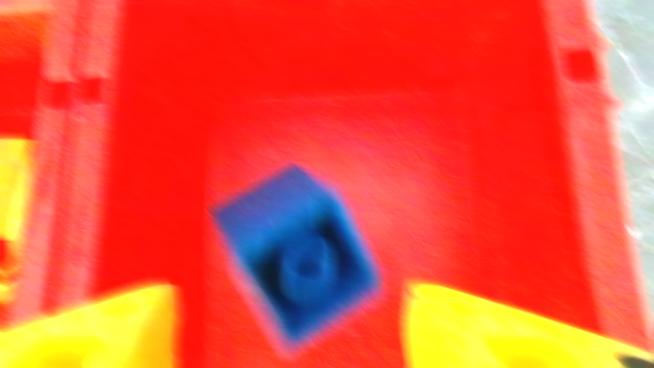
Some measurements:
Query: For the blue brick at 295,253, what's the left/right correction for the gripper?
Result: Right 1 mm
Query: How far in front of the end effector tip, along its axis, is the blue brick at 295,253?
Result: About 27 mm
